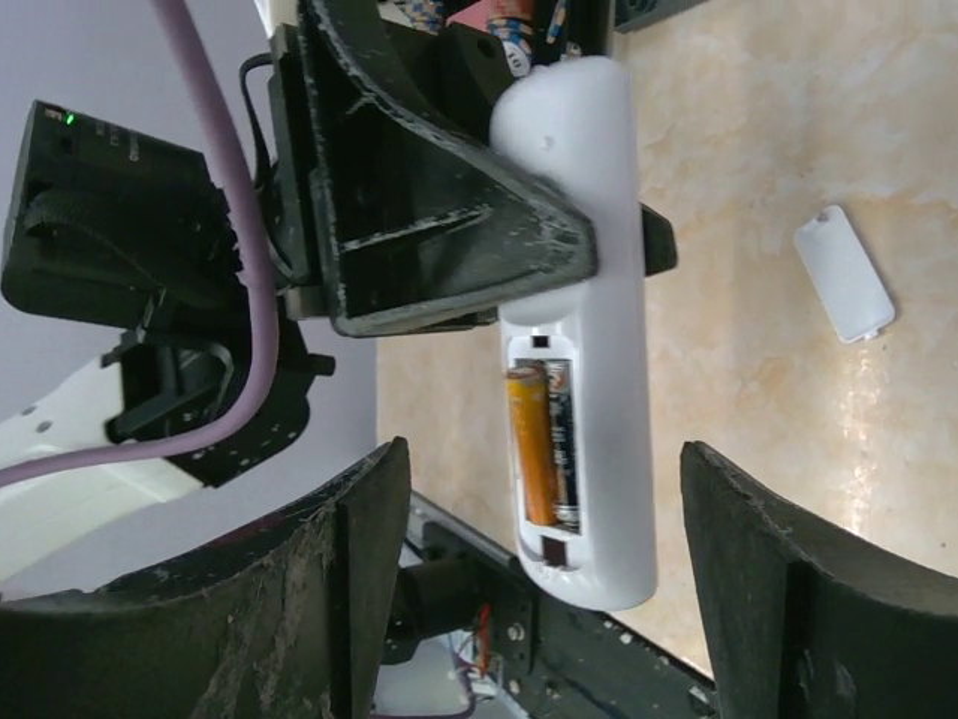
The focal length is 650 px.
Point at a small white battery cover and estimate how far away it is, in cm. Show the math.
Position in the image: (849, 291)
Endpoints: (814, 218), (873, 336)
Apparent size = sqrt((873 - 814)^2 + (336 - 218)^2) = 132 px
Physical size ≈ 6.1 cm
Distance = focal length * physical size / apparent size = 650 * 6.1 / 132 = 30.0 cm
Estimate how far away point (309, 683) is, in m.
0.09
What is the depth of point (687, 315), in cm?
37.2
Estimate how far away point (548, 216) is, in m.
0.15
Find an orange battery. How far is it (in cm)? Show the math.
Position in the image: (527, 378)
Endpoints: (525, 366), (540, 525)
Apparent size = sqrt((540 - 525)^2 + (525 - 366)^2) = 160 px
Physical size ≈ 4.3 cm
Distance = focal length * physical size / apparent size = 650 * 4.3 / 160 = 17.5 cm
